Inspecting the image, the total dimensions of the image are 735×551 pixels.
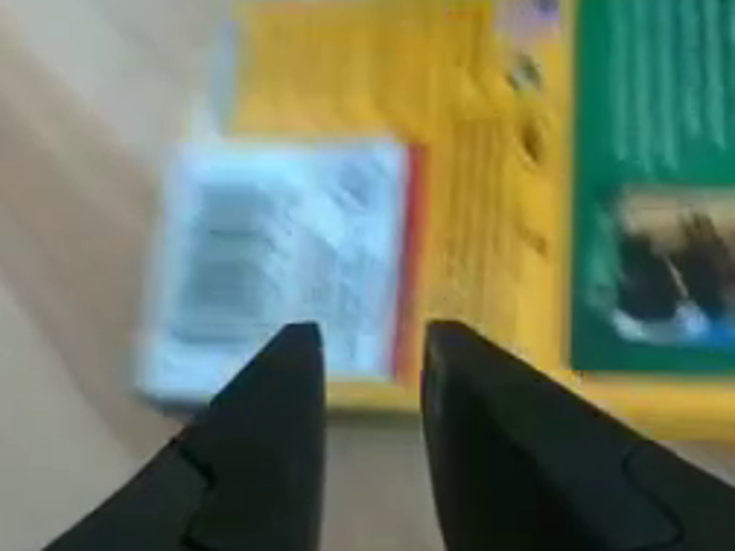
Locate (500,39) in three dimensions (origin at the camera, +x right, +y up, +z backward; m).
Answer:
(0.020, 0.037, -0.150)

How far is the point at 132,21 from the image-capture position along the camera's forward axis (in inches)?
7.52

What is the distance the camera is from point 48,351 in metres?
0.170

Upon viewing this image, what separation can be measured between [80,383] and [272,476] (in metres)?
0.103

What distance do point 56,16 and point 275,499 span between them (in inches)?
6.34

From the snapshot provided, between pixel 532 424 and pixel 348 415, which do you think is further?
pixel 348 415

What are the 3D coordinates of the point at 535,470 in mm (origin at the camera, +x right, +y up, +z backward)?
(13, -15, -79)

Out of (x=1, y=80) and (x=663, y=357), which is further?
(x=1, y=80)

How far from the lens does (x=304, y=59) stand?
0.530ft

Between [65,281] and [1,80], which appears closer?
[65,281]

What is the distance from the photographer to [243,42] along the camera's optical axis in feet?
0.552

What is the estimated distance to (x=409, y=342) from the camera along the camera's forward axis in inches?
5.45

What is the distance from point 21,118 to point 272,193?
0.070 meters

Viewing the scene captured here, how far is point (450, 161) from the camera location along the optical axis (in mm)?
145

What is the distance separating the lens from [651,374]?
0.127 metres

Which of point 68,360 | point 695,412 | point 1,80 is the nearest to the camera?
point 695,412

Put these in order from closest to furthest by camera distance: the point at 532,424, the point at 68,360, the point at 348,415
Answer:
the point at 532,424 → the point at 348,415 → the point at 68,360

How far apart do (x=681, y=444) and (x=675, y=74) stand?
0.052 meters

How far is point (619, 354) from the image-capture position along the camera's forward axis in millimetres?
129

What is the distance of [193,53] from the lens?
7.20 inches

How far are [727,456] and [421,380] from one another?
4.0cm

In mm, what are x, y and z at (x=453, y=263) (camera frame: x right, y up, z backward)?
(12, 2, -140)
